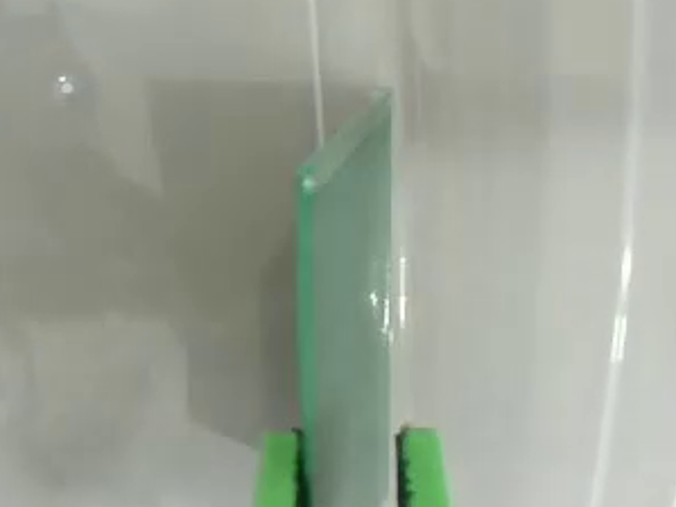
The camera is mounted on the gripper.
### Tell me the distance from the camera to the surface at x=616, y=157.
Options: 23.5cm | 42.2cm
23.5cm

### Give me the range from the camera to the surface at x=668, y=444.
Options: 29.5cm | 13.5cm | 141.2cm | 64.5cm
29.5cm

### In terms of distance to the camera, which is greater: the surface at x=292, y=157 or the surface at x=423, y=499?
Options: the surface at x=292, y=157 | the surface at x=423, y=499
the surface at x=292, y=157

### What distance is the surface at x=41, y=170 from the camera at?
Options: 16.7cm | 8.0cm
16.7cm

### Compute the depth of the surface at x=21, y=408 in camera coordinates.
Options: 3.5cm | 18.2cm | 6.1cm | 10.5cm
18.2cm

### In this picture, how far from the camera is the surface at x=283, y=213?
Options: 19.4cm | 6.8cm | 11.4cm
19.4cm

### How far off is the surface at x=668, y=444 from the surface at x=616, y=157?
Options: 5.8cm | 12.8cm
12.8cm

